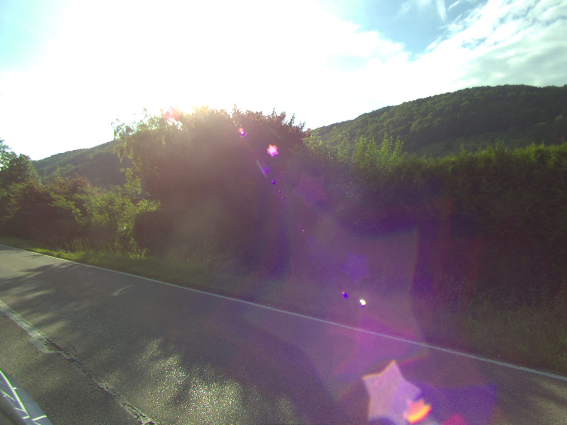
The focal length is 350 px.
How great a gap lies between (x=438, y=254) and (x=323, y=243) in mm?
3462

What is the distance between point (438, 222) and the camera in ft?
29.7

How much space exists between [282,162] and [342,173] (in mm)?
3459

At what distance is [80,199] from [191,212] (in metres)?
14.9

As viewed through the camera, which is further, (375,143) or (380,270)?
(380,270)

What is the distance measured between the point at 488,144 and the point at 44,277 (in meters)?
11.3

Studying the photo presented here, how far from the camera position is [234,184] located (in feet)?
45.3

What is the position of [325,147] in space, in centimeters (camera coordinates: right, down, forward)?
(127, -189, 1055)

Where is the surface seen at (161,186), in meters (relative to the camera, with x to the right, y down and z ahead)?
(-4.98, -1.04, 14.52)

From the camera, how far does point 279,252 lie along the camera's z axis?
1259 cm

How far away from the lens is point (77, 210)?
24.0 metres

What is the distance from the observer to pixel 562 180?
700cm

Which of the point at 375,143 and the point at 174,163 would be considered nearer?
the point at 375,143

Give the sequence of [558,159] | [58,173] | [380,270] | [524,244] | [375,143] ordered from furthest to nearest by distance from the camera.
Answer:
[58,173], [380,270], [375,143], [524,244], [558,159]

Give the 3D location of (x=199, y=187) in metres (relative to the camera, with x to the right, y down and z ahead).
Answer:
(-3.38, -0.97, 14.34)

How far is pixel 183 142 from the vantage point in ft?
54.2

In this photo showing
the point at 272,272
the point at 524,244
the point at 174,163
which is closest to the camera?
the point at 524,244

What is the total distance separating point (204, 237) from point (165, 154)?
14.4ft

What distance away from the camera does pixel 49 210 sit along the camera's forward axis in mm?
23723

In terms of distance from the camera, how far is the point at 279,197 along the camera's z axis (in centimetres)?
1247

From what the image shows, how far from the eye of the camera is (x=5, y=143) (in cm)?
5323

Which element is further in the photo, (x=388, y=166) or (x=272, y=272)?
(x=272, y=272)

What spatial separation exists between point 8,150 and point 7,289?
58.5 metres
